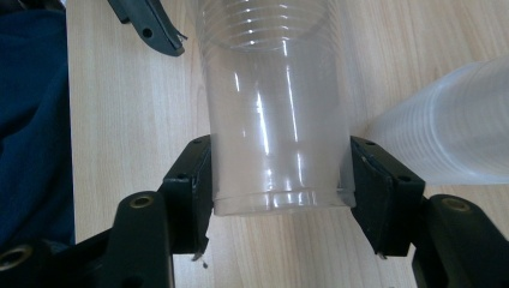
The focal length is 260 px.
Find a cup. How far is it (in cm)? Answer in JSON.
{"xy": [281, 157], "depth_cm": 7.9}
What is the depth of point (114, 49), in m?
0.254
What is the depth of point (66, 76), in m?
0.263
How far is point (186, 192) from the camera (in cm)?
7.0
